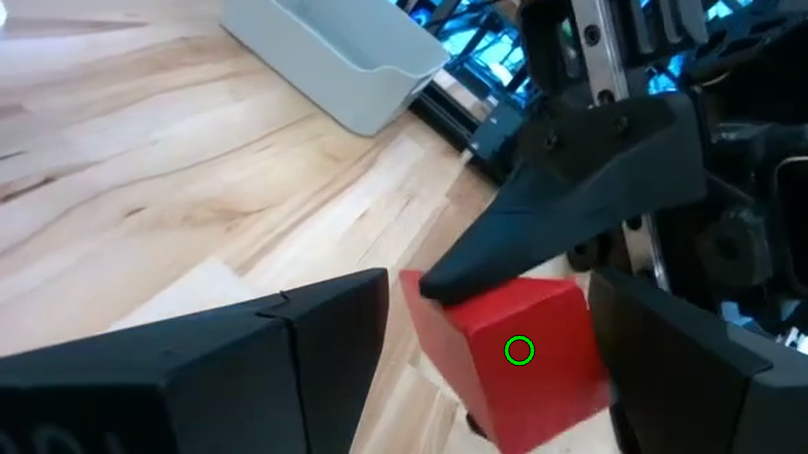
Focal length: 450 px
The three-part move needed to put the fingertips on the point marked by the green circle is 4 millimetres to the right, 1 millimetre down and 23 millimetres back.
